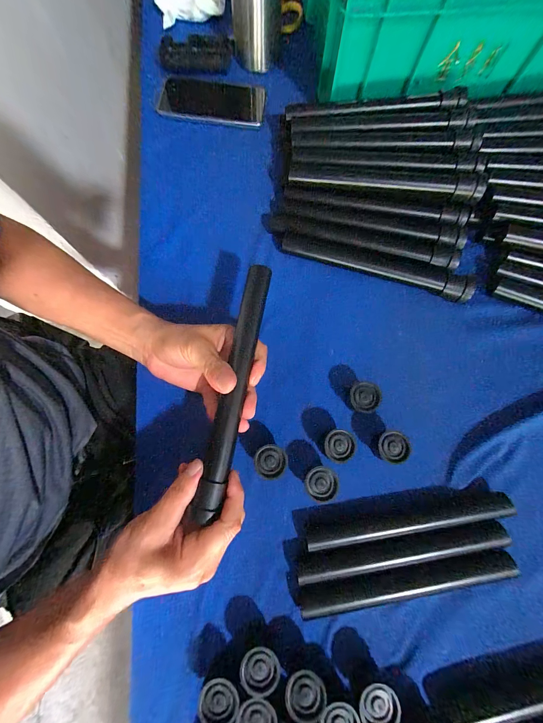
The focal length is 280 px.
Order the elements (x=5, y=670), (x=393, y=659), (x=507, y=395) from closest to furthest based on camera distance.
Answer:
(x=5, y=670) → (x=393, y=659) → (x=507, y=395)

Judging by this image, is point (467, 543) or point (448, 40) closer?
point (467, 543)

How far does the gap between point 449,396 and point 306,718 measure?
0.340 meters

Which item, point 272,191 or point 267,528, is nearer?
point 267,528

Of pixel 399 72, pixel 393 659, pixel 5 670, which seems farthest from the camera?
pixel 399 72

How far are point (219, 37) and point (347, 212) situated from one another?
1.227 feet

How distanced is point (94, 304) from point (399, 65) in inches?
19.85

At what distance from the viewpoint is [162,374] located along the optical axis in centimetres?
30.8

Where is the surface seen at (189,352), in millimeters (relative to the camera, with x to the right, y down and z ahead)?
(-80, -9, 272)

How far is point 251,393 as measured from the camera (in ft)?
0.907

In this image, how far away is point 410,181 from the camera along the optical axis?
1.202 feet

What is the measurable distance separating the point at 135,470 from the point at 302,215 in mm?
426

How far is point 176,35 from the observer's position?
1.514ft

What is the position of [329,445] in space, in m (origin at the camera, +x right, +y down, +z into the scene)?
(0.061, 0.089, 0.294)

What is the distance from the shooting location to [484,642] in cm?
27.9

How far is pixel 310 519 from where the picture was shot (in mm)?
307

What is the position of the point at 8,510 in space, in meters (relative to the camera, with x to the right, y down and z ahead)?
(-0.251, 0.142, 0.266)

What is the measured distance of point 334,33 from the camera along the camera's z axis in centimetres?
36.3

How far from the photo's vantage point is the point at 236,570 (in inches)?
11.72

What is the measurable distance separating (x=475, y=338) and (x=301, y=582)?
1.143ft

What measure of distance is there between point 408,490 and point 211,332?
0.280 m

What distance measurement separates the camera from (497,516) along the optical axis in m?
0.290
